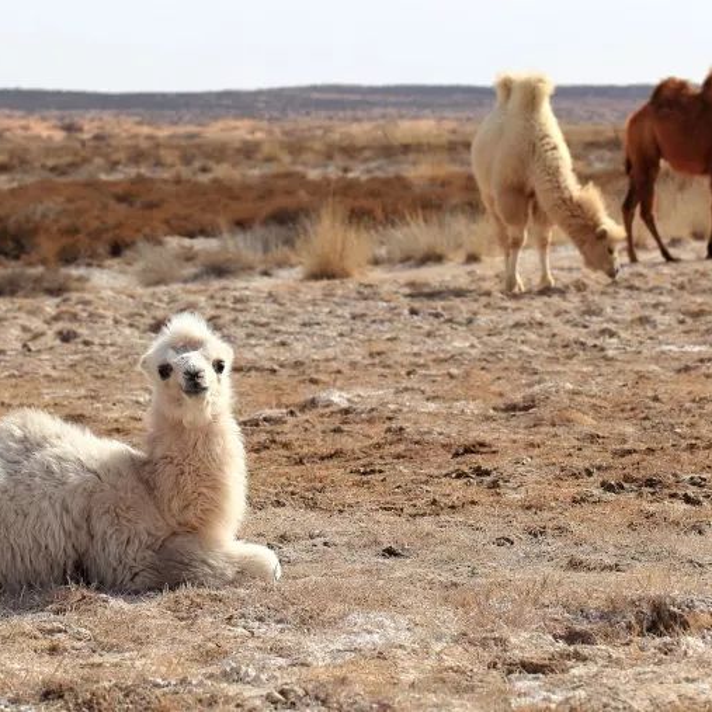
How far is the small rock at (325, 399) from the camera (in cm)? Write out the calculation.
Edges: (304, 403), (352, 403)
Physical span ≈ 29.8 cm
Span in pixels = 352 − 304 = 48 px
Focal length ≈ 1860 px
Depth = focal length × physical span / span in pixels = 1860 × 29.8 / 48 = 1154.8 cm
